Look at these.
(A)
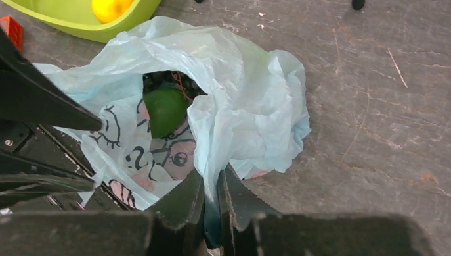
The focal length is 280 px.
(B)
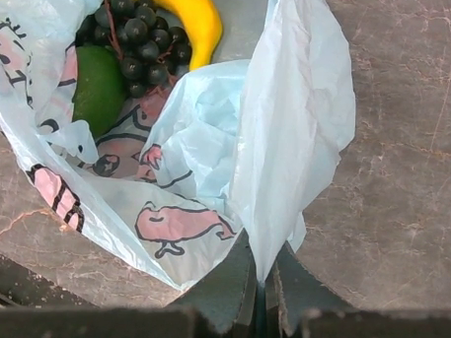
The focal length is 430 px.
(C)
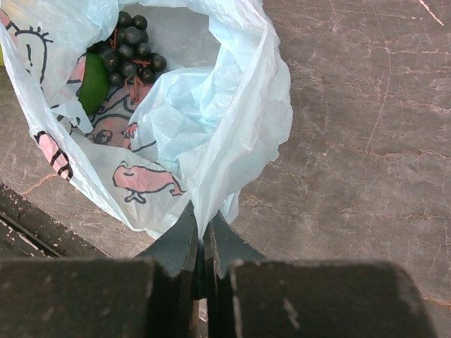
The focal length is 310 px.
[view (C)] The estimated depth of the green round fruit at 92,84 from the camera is 11 inches.
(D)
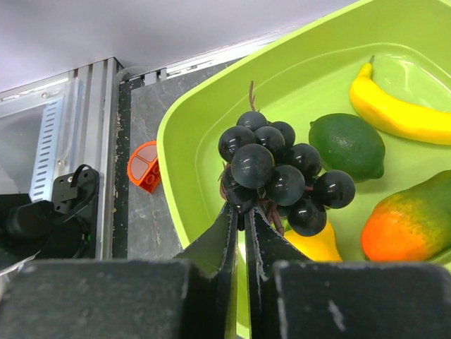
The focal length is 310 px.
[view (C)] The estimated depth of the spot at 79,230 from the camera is 13 inches.
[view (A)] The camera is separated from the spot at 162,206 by 3 inches.
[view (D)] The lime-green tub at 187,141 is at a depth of 15 inches.
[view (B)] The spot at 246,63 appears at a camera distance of 11 inches.
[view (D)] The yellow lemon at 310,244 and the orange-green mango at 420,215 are 4 inches apart.
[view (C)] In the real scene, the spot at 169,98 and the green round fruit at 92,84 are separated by 3 inches, point to point.
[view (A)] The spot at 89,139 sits 11 inches from the camera.
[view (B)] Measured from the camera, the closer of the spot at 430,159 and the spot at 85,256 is the spot at 430,159.
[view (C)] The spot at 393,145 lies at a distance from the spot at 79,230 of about 13 inches.
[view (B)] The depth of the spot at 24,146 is 9 inches.
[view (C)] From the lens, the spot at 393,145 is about 12 inches away.
